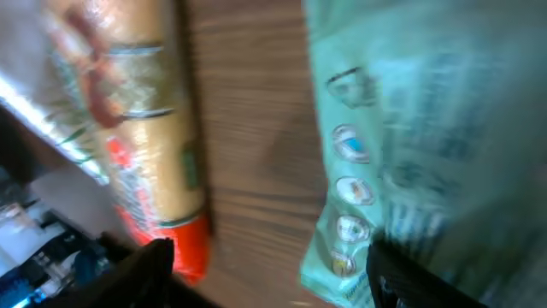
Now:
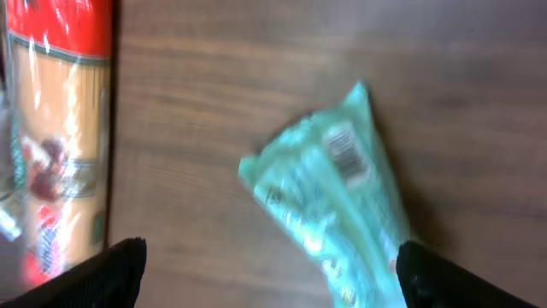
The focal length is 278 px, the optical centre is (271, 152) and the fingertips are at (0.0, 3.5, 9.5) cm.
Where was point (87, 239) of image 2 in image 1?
[180, 184]
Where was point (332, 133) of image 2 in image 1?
out of view
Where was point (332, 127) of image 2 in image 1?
out of view
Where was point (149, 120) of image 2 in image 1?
out of view
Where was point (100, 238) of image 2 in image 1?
[197, 185]
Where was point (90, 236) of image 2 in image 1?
[183, 179]
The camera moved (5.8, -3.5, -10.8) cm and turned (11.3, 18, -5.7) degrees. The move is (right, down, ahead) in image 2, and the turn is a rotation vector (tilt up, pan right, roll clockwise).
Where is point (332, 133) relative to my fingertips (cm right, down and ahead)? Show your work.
Same point in image 1: out of view, so can't triangulate
Depth by eye ≈ 14.6 cm
Right of the camera = (x - centre x) × depth / focal length = (332 - 271) × 14.6 / 278 = 3.2 cm
Down from the camera = (y - centre y) × depth / focal length = (133 - 152) × 14.6 / 278 = -1.0 cm
From the fingertips = (right, down, depth) - fingertips = (3.2, -1.0, 14.6) - (0.0, 3.5, 9.5) = (3.2, -4.5, 5.1) cm
Between the fingers? no
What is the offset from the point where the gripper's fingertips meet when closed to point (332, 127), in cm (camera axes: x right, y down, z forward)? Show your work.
Same point in image 1: out of view, so can't triangulate
Depth by eye ≈ 14.7 cm
Right of the camera = (x - centre x) × depth / focal length = (332 - 271) × 14.7 / 278 = 3.2 cm
Down from the camera = (y - centre y) × depth / focal length = (127 - 152) × 14.7 / 278 = -1.3 cm
From the fingertips = (right, down, depth) - fingertips = (3.2, -1.3, 14.7) - (0.0, 3.5, 9.5) = (3.2, -4.8, 5.2) cm
Between the fingers? no
